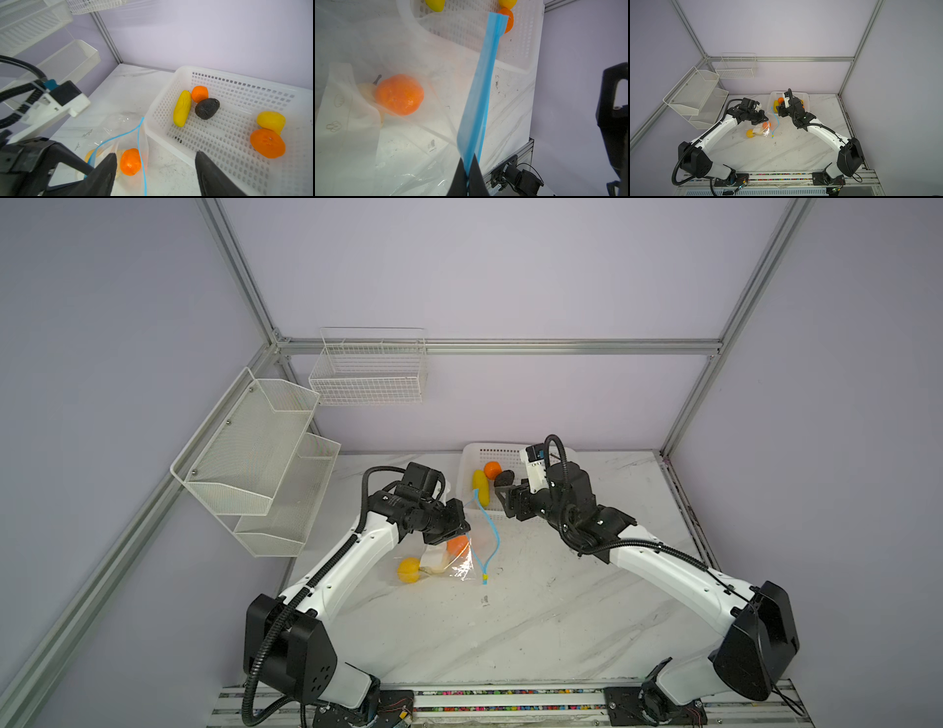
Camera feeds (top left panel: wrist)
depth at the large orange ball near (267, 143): 25.2 cm
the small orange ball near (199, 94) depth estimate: 36.9 cm
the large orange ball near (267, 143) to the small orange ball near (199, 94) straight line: 19.2 cm
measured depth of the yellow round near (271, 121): 27.4 cm
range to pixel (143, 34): 51.6 cm
